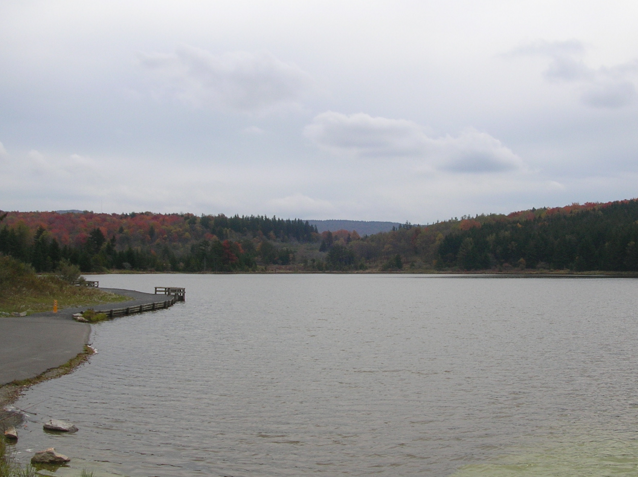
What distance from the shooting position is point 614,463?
12.7 meters

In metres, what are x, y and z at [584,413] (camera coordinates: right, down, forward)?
(8.31, 5.47, 17.33)

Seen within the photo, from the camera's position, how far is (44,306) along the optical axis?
45424 mm

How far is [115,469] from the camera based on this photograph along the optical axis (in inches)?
464

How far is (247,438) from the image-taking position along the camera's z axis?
14562 millimetres

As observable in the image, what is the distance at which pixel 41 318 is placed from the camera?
37627 millimetres

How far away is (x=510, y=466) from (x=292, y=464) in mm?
4943

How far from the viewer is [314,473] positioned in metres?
12.1

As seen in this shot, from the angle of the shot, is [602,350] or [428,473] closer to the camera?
[428,473]

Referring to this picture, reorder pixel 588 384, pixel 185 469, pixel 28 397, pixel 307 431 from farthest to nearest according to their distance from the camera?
1. pixel 588 384
2. pixel 28 397
3. pixel 307 431
4. pixel 185 469

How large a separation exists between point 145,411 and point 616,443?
43.5 feet

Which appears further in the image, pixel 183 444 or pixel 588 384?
pixel 588 384

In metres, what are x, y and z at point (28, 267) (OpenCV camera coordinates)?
(-29.91, 3.00, 58.14)

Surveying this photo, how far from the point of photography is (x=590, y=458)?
13005 mm

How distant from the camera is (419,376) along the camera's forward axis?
23.2 m

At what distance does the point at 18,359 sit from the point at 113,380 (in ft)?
14.8

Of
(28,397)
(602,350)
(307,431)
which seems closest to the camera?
(307,431)

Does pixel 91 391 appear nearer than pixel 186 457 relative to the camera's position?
No

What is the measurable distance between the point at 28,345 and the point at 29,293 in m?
24.1

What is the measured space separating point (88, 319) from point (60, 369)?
19325 mm

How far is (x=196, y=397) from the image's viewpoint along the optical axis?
19270mm

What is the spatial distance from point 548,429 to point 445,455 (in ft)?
13.3

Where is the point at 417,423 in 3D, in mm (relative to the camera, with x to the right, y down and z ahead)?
(2845, 5370, 16066)
